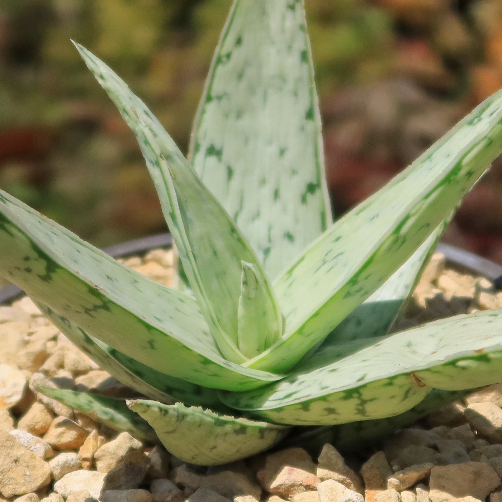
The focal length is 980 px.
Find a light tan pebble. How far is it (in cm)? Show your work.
Pixel: (283, 462)
Edge pixels: (256, 474), (309, 455)
Size in pixels = √((309 − 256)² + (474 − 455)²) = 56 px
Physical size ≈ 1.3 cm
Distance from the camera = focal length × physical size / size in pixels = 980 × 1.3 / 56 = 22.8 cm
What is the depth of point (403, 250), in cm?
21.2
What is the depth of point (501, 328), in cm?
20.4
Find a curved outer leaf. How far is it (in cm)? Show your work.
Pixel: (193, 222)
Edge pixels: (80, 46), (246, 360)
Size in pixels = √((246 − 80)² + (360 − 46)²) = 355 px
Physical size ≈ 8.3 cm
Distance from the camera = focal length × physical size / size in pixels = 980 × 8.3 / 355 = 22.9 cm
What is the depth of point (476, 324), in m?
0.210
